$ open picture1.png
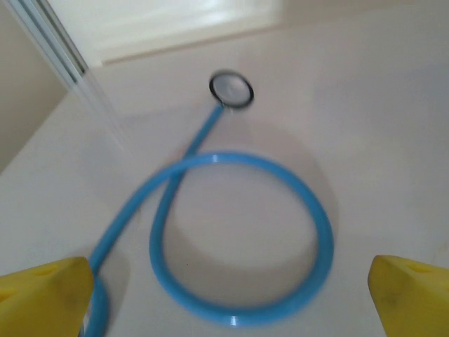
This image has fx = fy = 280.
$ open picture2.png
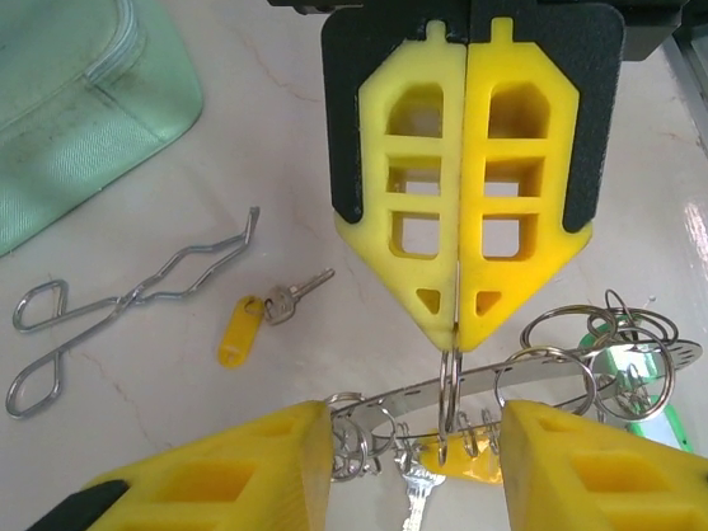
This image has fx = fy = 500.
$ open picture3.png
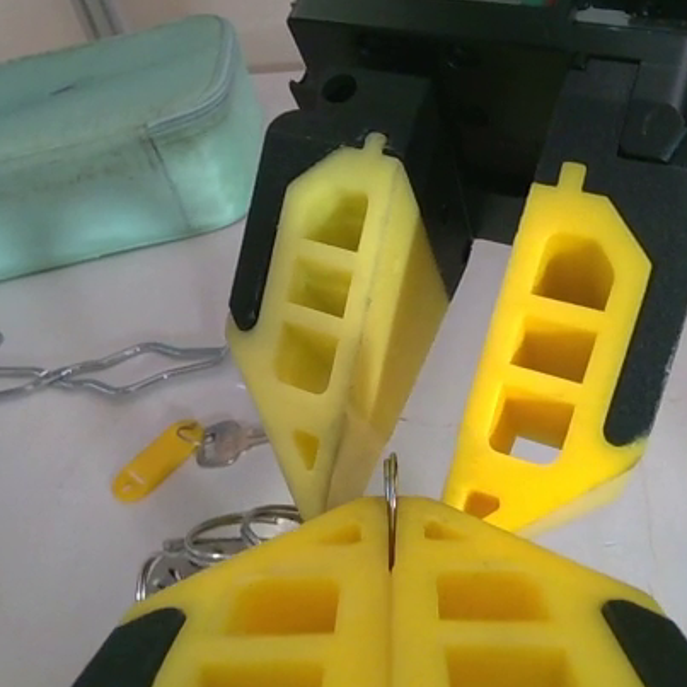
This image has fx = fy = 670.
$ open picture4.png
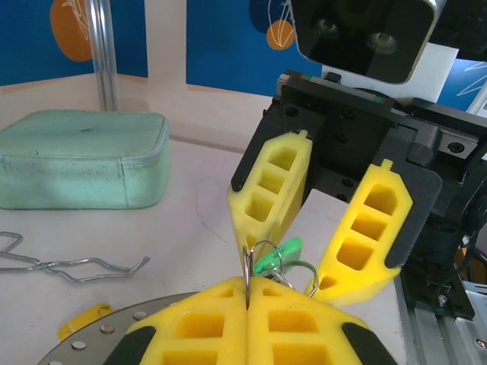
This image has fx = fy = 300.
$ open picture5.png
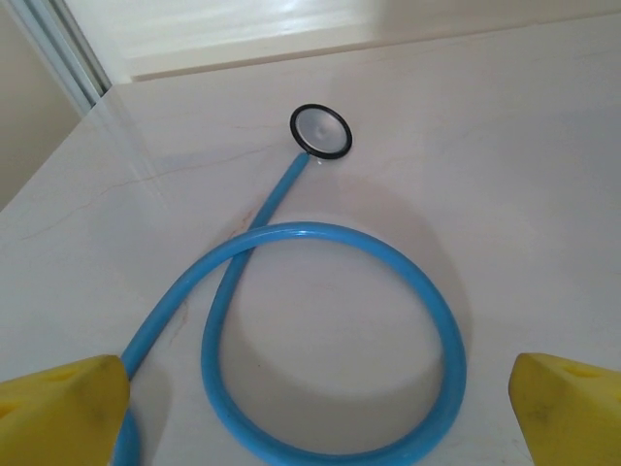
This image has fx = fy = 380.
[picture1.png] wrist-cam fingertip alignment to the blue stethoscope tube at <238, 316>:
Right: 5 millimetres / down: 53 millimetres.
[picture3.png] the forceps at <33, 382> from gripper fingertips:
343 millimetres.
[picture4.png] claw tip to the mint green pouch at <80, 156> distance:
415 millimetres.
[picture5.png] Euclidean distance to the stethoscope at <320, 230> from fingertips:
116 millimetres.
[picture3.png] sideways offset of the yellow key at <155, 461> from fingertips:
Left: 109 millimetres.
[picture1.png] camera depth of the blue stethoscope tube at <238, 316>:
136 millimetres.
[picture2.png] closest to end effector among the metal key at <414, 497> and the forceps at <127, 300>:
The metal key.
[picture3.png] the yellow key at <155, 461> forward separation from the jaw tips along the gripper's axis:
177 millimetres.
